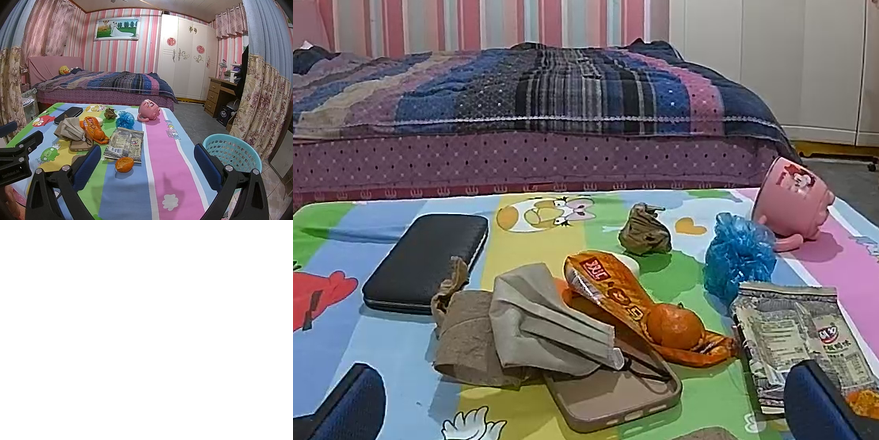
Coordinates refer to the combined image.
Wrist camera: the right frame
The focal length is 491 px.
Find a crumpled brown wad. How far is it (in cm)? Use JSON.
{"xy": [645, 231], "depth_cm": 44.7}
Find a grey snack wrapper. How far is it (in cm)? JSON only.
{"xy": [800, 342], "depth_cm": 31.0}
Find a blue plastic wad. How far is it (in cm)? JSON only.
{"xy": [736, 247], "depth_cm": 39.2}
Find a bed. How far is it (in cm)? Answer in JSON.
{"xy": [463, 124], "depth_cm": 118.8}
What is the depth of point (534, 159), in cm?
122.1
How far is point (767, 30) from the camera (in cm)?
238.1
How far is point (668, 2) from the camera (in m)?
2.338
